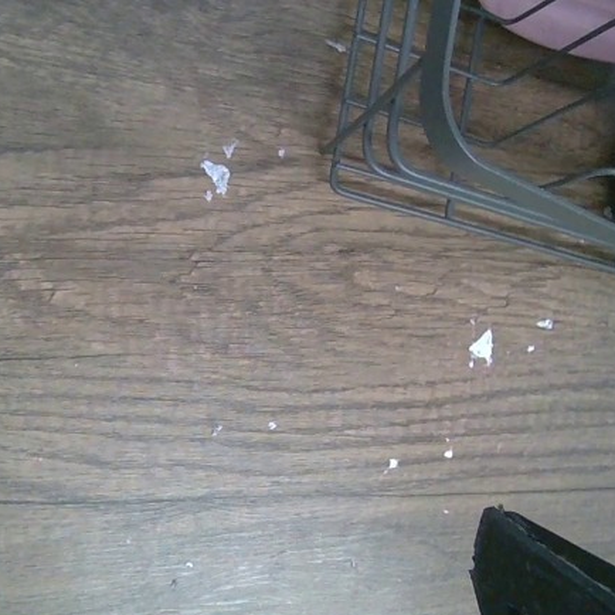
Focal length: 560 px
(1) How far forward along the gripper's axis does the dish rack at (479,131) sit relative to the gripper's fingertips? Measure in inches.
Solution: 9.1
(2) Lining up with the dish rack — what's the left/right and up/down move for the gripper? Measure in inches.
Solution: right: 5.1 / up: 2.1
